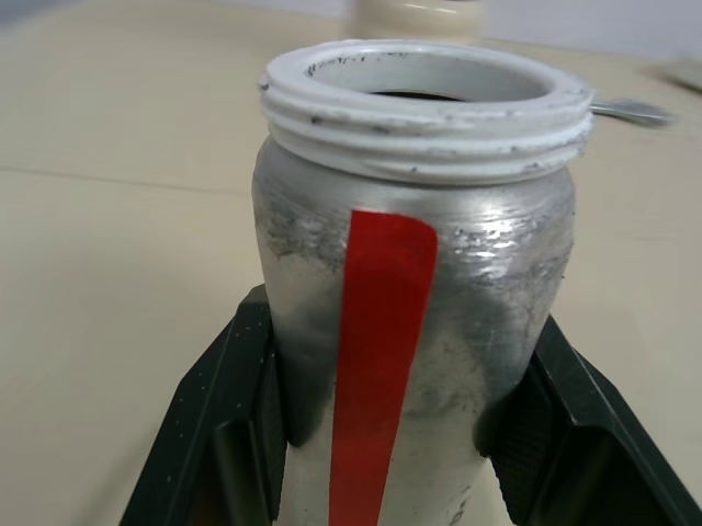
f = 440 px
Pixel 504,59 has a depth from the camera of 3 in.
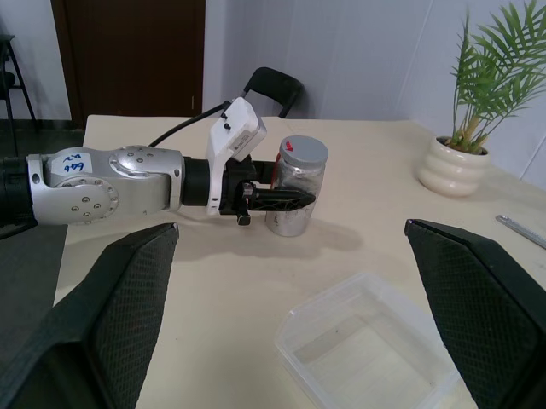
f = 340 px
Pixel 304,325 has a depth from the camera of 11 in.
